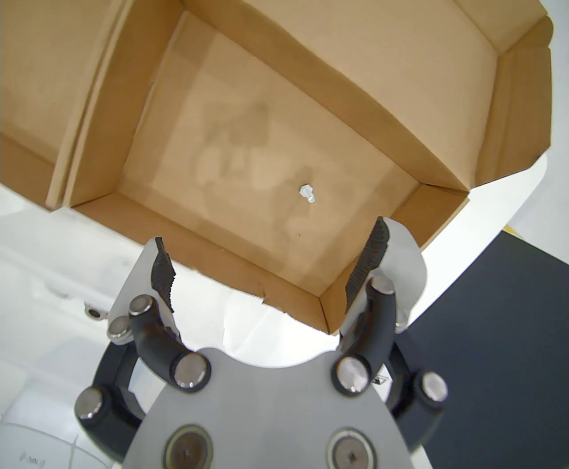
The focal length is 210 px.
Q: distance from camera to the point at 179,155, in centimetres? Number only.
A: 23.6
Q: Checking: how far is the point at 148,93 from my camera right now, in centimetres? Number only.
A: 21.0
Q: Depth to the point at 275,68, please. Report lengths in centimetres. Number only.
A: 19.8
Q: Who's farther from the camera here, the point at 283,319 or the point at 478,74?
A: point at 283,319
Q: How far is the point at 230,175 from me, looking through this camera, in centimetres? Number only.
A: 24.5
Q: What's the depth of the point at 211,252 in this frame, in centimetres? Number only.
A: 25.6
Q: how far apart the point at 211,252 and the point at 230,175
Report lengths in centimetres. Number only.
A: 9.4
